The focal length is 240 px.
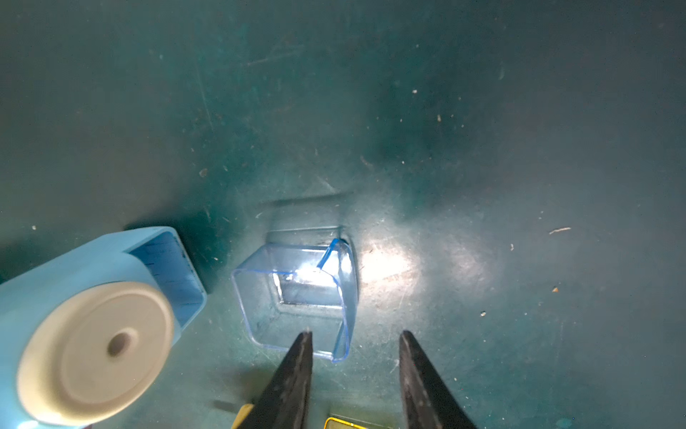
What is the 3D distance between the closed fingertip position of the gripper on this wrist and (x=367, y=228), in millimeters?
57

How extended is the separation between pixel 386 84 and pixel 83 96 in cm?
16.5

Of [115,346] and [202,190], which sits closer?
[115,346]

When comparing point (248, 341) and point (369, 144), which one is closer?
point (369, 144)

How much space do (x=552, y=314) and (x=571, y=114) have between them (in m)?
0.099

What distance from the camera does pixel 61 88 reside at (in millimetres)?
132

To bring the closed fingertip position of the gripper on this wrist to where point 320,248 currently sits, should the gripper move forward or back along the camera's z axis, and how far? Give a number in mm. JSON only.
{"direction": "forward", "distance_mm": 46}

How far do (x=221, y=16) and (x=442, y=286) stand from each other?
0.167 m

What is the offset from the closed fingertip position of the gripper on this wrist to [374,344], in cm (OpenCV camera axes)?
(1.9, 3.2, 6.7)

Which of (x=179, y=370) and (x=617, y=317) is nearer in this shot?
(x=617, y=317)

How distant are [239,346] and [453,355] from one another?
155 mm

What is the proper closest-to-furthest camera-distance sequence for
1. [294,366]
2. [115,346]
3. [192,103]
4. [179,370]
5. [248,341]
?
1. [294,366]
2. [115,346]
3. [192,103]
4. [248,341]
5. [179,370]

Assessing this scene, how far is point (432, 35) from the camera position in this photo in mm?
97

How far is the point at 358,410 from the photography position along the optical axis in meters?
0.190

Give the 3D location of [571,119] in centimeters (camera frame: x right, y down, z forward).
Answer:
(9.4, -3.6, 10.0)

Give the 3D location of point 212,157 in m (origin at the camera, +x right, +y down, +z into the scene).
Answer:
(-0.073, -0.028, 0.132)

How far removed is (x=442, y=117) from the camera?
10.7 centimetres

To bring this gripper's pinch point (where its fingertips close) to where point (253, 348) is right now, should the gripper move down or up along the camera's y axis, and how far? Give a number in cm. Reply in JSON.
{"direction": "down", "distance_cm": 4.7}

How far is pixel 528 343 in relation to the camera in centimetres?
14.2

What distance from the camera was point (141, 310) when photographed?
0.111m

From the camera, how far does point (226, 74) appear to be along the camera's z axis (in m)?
0.115

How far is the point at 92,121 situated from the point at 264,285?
131mm

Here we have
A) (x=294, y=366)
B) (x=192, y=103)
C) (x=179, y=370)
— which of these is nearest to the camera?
(x=294, y=366)

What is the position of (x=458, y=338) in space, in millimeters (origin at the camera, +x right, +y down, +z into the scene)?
(70, 72, 149)

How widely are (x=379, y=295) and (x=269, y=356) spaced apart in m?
0.104

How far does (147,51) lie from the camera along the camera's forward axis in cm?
11.7

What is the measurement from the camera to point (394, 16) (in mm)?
97
